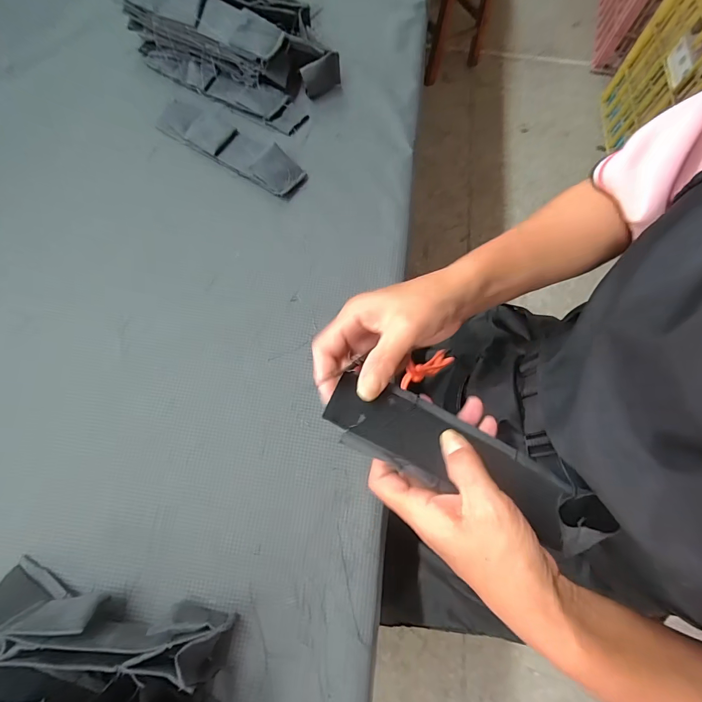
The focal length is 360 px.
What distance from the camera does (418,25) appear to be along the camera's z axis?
1.735 ft

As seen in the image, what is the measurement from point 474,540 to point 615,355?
0.396 feet

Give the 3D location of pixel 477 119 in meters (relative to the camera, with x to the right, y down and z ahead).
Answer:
(0.557, -1.022, 1.595)

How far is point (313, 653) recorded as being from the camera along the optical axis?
0.286 metres

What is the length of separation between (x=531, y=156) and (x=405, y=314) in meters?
1.656

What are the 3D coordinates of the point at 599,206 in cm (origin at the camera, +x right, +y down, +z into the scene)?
(20.3, -11.8, 29.5)

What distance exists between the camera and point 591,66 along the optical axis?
157.7cm

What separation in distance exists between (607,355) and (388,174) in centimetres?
34.7

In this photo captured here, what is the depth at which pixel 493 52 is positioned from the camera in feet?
5.392

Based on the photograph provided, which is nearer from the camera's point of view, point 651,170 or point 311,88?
point 651,170

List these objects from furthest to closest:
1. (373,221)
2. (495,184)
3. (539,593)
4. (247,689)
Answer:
(495,184) → (373,221) → (247,689) → (539,593)

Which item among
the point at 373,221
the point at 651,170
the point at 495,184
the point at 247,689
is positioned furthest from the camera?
the point at 495,184

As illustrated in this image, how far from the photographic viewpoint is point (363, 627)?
294 mm

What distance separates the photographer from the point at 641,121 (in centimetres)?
130.0

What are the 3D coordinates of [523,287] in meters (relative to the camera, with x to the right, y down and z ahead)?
(0.136, -0.050, 0.285)

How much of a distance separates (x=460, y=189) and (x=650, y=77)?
2.386 ft

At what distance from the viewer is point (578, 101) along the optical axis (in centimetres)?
152.7

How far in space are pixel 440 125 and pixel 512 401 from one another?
62.44 inches

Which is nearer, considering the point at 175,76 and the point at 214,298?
the point at 214,298

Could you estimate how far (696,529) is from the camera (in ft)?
0.514

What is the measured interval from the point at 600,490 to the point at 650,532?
0.026 metres

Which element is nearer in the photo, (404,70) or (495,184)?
(404,70)

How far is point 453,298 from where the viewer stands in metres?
0.245
